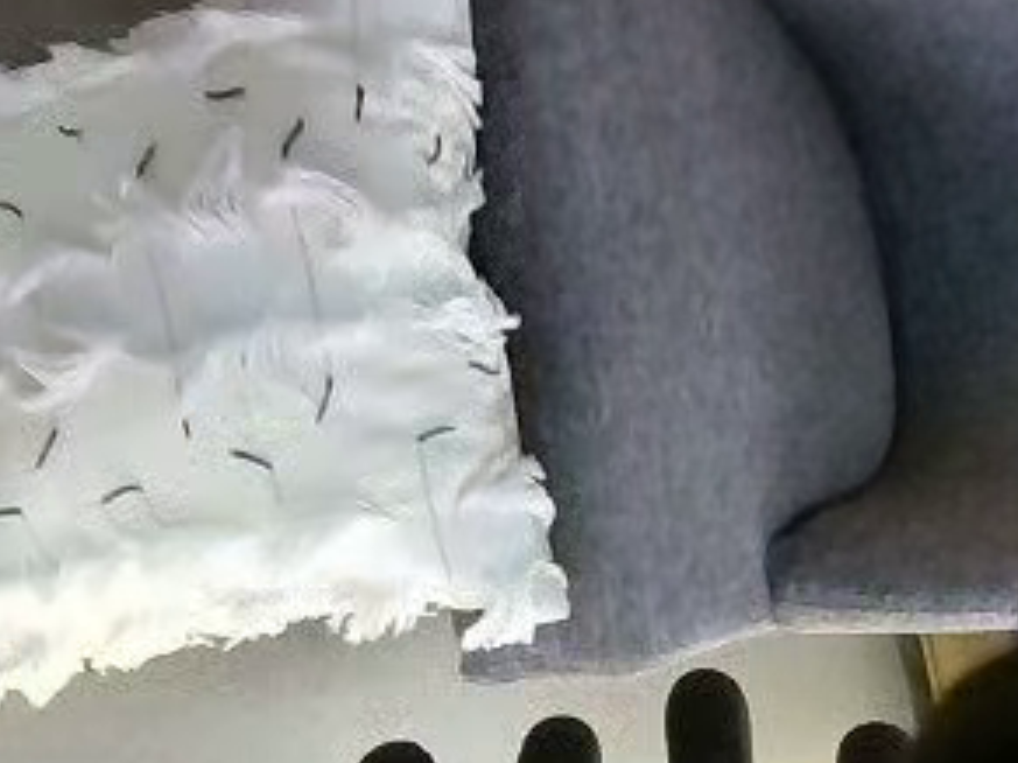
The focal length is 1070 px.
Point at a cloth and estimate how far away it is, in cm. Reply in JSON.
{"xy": [211, 330], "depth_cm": 53.4}
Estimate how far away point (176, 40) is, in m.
0.555
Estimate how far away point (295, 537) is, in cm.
54.5
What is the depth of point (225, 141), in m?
0.536
